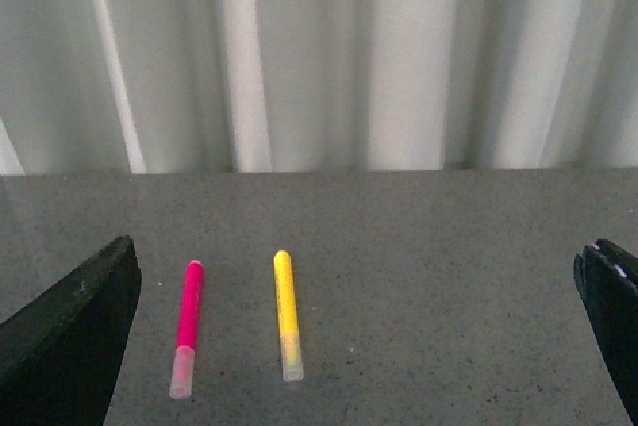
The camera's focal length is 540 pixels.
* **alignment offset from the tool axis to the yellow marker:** Left 0.03 m and down 0.28 m
